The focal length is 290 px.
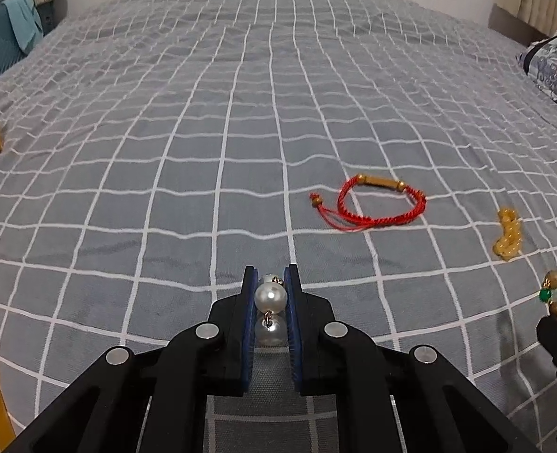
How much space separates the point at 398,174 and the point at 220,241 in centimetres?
15.9

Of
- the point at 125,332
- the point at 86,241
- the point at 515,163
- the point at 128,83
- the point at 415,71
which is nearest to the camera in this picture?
the point at 125,332

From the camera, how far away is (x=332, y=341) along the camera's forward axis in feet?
0.234

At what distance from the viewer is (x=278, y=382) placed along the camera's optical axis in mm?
131

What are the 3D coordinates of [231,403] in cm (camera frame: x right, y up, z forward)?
(-2.2, -8.9, 12.5)

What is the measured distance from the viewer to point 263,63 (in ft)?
1.335

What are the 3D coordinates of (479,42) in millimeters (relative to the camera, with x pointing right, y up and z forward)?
(672, 586, 632)

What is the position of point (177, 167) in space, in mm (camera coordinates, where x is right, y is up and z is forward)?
(-81, 47, 220)

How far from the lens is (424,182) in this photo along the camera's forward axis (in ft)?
0.748

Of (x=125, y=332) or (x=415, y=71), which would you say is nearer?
(x=125, y=332)

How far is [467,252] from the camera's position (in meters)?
0.180

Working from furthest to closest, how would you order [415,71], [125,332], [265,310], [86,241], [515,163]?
[415,71]
[515,163]
[86,241]
[125,332]
[265,310]

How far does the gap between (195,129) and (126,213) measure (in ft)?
0.374

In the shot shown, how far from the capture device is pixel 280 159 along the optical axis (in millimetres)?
233

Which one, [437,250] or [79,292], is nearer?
[79,292]

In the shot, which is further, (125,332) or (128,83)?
(128,83)

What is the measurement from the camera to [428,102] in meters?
0.354

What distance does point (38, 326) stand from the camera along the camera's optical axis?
0.410ft

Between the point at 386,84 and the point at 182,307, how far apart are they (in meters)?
0.407

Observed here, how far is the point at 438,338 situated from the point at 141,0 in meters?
1.092

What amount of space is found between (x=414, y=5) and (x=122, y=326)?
44.89 inches

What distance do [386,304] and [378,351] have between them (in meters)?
0.097

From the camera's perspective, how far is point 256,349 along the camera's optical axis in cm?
14.1
